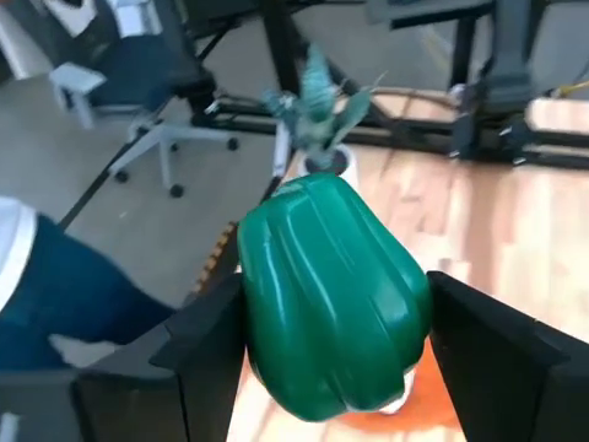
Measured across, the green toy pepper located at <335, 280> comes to 4.1 cm.
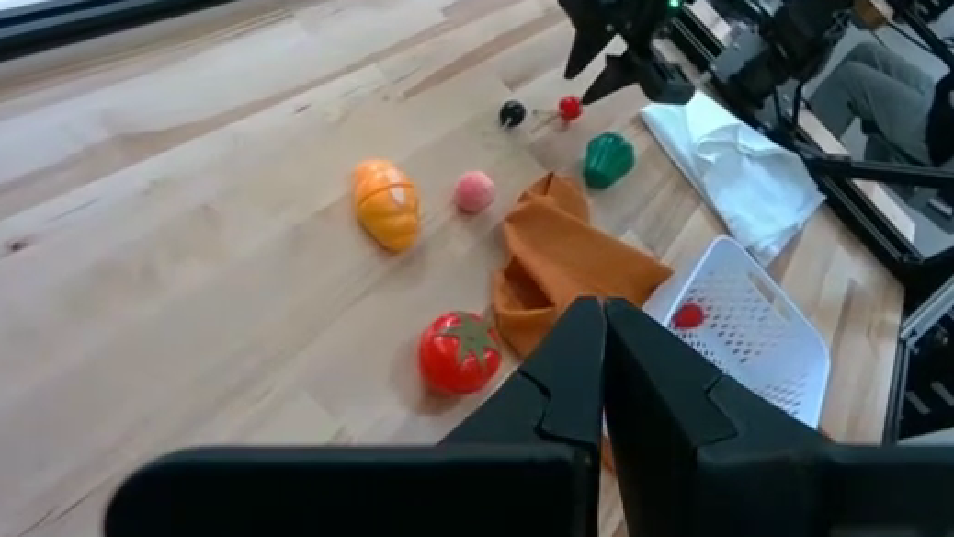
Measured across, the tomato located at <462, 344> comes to 5.0 cm.
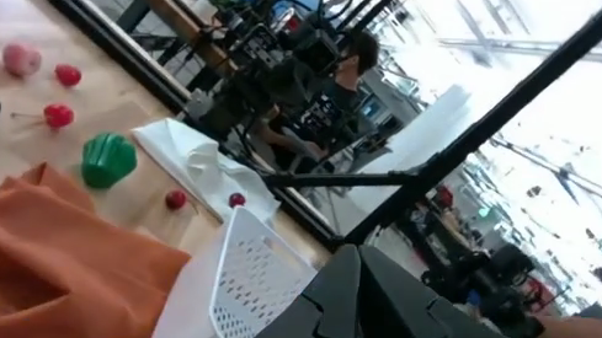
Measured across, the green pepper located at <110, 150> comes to 5.3 cm.
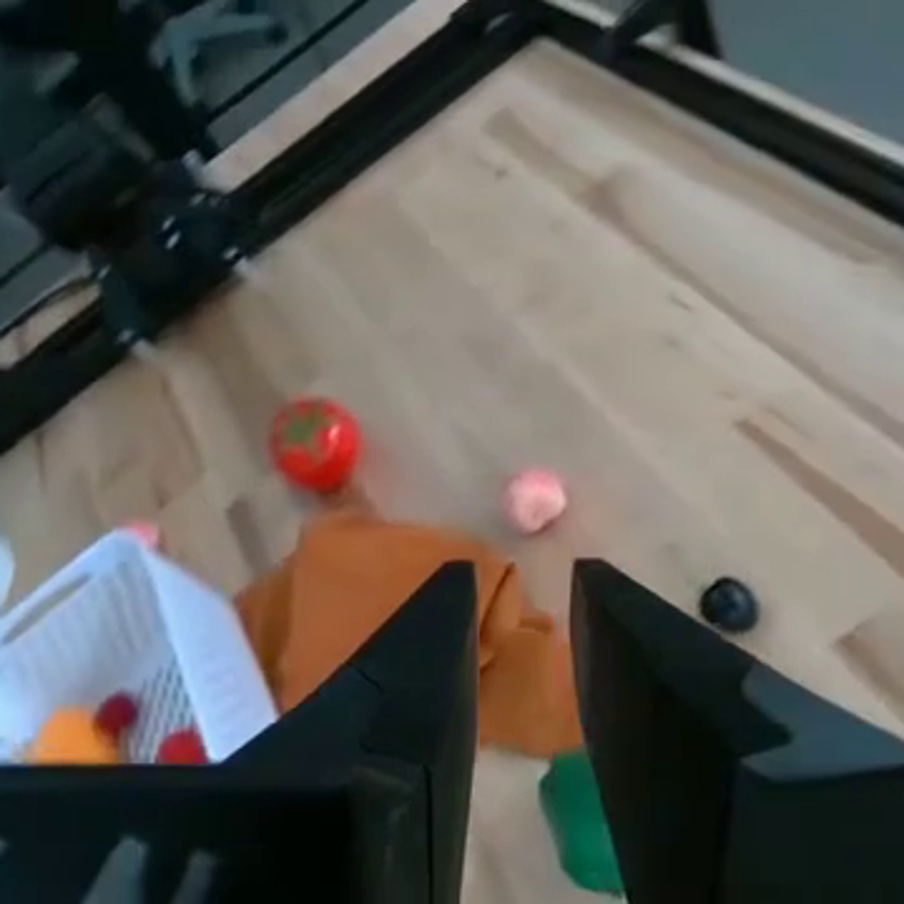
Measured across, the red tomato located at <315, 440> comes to 5.3 cm.
